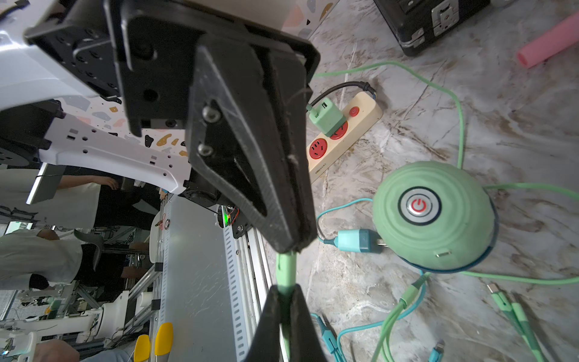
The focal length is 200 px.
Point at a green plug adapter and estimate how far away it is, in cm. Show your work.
Location: (326, 117)
Endpoints: (316, 106), (338, 128)
Apparent size = sqrt((338 - 316)^2 + (128 - 106)^2) = 31 px
True size: about 4.8 cm
Depth = focal length * true size / apparent size = 200 * 4.8 / 31 = 31.0 cm
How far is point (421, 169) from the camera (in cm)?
16.3
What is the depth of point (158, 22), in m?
0.069
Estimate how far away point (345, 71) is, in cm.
39.7
